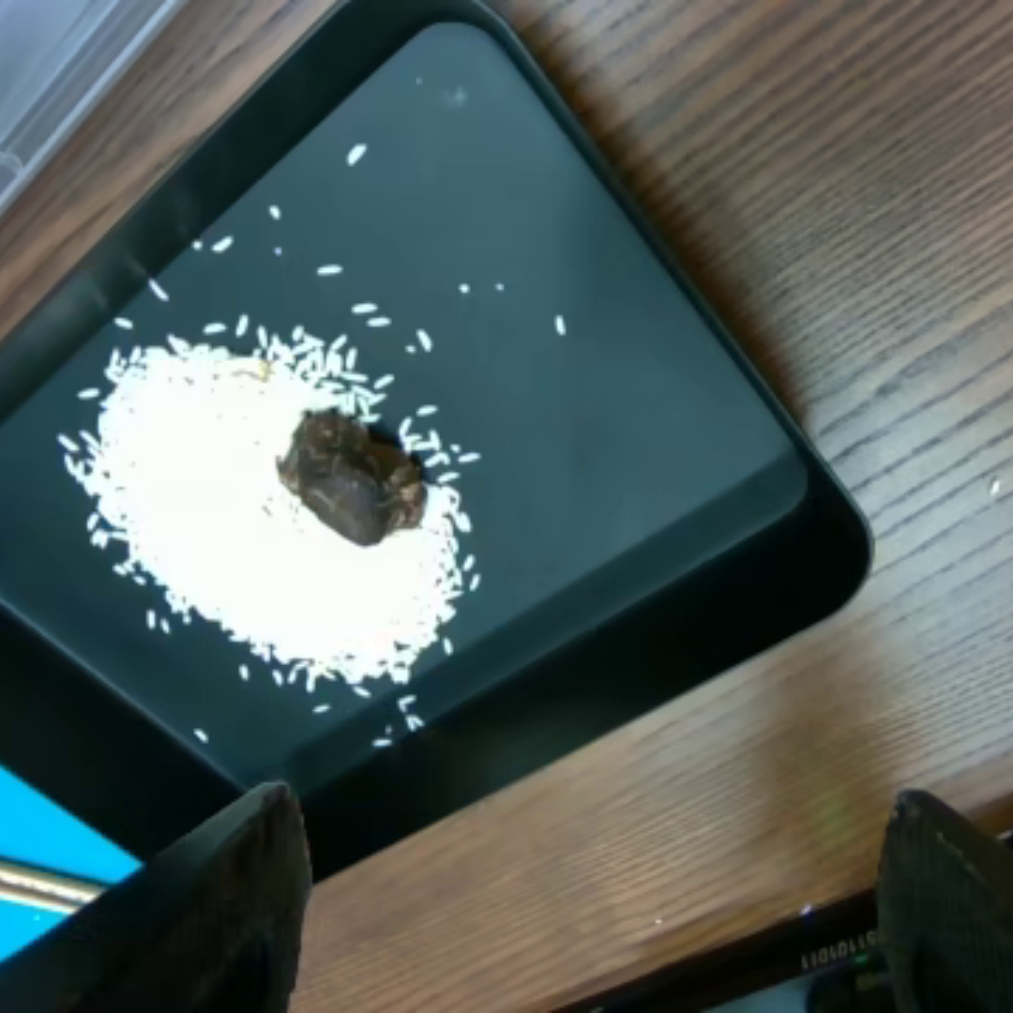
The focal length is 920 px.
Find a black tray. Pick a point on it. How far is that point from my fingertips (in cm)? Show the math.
Where the fingertips would meet: pixel (586, 838), depth ≈ 9.5 cm
Black tray: pixel (668, 544), depth ≈ 28.7 cm
Ahead = object depth − fingertip depth = 28.7 − 9.5 = 19.2 cm
Right of the fingertips ≈ 2.5 cm
Down from the fingertips ≈ -2.2 cm
Straight-line distance = √(ahead² + right² + down²) = √(19.2² + 2.5² + (-2.2)²) = 19.5 cm
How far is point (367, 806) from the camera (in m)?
0.33
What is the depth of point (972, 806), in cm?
34.1
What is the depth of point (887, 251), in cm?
23.8
